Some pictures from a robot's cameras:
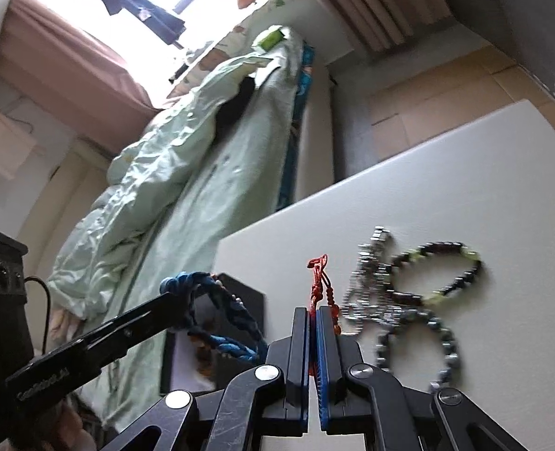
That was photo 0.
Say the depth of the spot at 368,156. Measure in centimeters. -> Depth: 99.6cm.
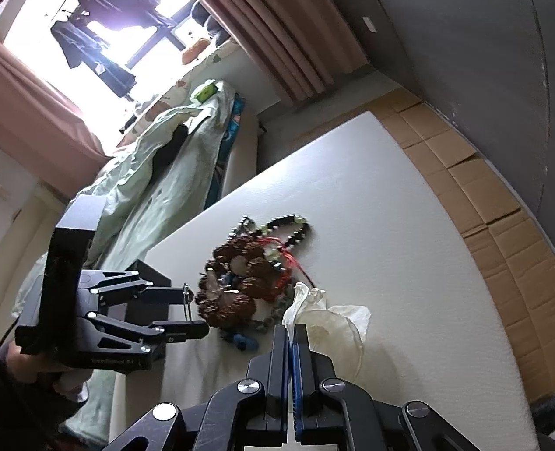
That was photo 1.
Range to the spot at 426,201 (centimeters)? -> Somewhere near 17.8cm.
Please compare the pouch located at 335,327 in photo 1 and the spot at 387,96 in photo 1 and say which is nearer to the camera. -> The pouch located at 335,327 in photo 1, I think.
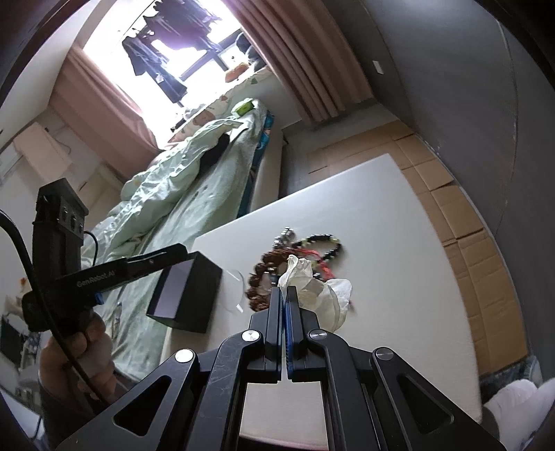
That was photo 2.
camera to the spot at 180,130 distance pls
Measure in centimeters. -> Roughly 168.0cm.
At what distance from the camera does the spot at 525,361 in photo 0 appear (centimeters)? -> Roughly 10.3cm from the viewpoint.
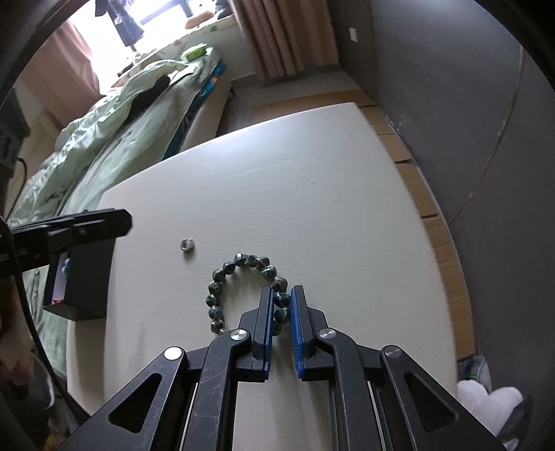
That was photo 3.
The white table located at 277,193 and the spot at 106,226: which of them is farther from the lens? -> I'd go with the white table located at 277,193.
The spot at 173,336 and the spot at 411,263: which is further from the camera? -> I'd go with the spot at 173,336.
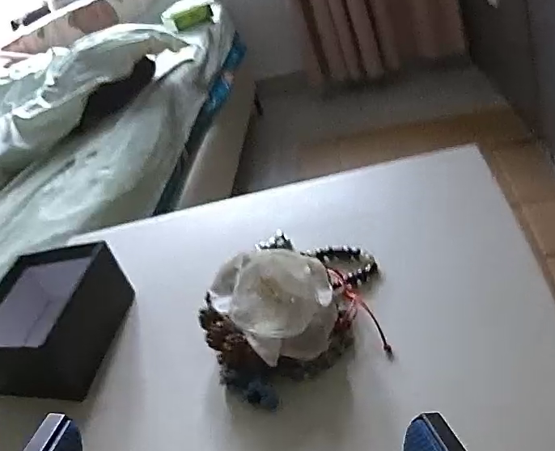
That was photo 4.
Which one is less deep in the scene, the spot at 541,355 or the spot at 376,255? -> The spot at 541,355 is closer to the camera.
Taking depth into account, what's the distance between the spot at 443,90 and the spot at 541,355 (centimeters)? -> Looks like 153.8cm.
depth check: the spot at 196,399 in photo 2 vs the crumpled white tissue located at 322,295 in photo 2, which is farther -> the crumpled white tissue located at 322,295 in photo 2
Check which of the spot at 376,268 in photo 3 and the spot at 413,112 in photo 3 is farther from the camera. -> That would be the spot at 413,112 in photo 3.
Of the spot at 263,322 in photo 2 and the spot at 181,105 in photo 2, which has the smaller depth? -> It looks like the spot at 263,322 in photo 2 is nearer.
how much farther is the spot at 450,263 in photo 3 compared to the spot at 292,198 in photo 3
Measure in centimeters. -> 31.1cm farther.
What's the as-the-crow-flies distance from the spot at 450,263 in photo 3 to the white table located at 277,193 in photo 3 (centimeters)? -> Looks like 59.5cm.
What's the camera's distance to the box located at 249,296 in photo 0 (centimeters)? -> I'd estimate 28.0cm.
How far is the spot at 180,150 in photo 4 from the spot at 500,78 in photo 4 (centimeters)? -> Around 106.4cm.
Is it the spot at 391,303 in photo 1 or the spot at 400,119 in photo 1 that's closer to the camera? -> The spot at 391,303 in photo 1 sits closer.
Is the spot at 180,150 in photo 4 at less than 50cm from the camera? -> no
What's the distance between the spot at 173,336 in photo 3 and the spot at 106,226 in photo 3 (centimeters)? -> The distance is about 9.6cm.
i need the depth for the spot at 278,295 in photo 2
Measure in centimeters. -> Its depth is about 11.3cm.
